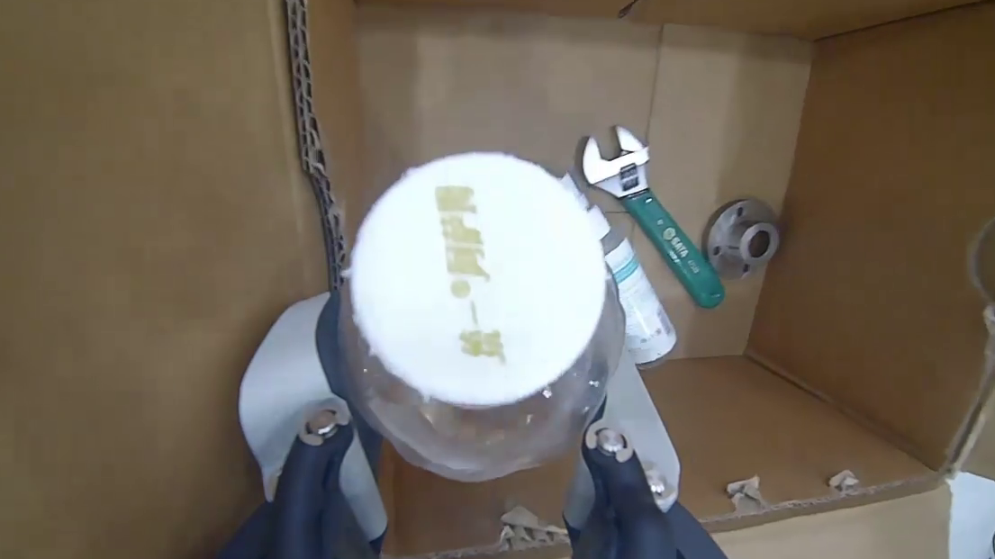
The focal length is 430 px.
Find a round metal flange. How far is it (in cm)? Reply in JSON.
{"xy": [744, 235], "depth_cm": 29.6}
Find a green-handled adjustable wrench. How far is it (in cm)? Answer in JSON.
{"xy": [619, 175], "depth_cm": 27.8}
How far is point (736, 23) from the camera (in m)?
0.250
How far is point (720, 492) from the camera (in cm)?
21.2
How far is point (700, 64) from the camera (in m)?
0.267
